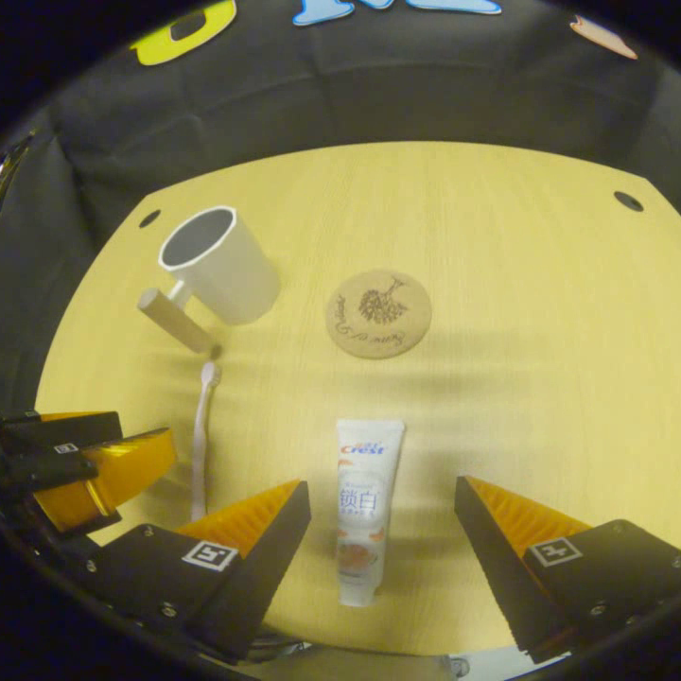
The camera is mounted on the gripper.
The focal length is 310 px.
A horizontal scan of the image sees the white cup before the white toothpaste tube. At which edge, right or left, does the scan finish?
right
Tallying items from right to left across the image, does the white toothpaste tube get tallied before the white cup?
yes
